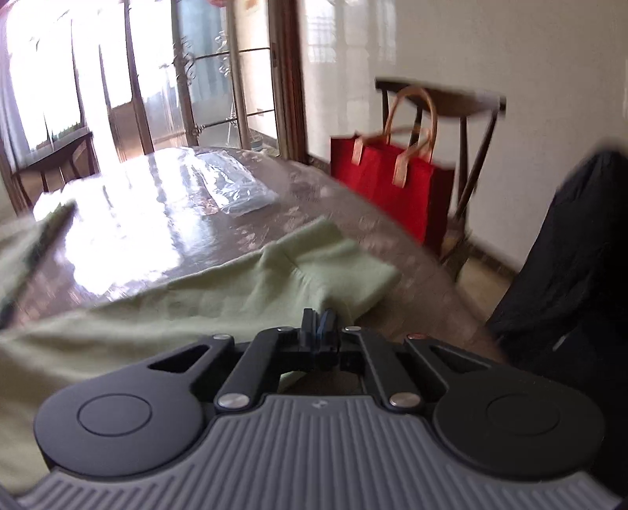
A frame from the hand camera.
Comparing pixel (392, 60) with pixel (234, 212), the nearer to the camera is pixel (234, 212).
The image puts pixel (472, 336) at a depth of 16.3 centimetres.
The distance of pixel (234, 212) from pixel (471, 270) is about 128.8 centimetres.
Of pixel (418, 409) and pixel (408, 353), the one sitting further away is pixel (408, 353).
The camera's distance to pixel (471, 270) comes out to 127.6 centimetres.
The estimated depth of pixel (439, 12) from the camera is 92.1 centimetres.
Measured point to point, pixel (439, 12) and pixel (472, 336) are 143.3 centimetres apart.
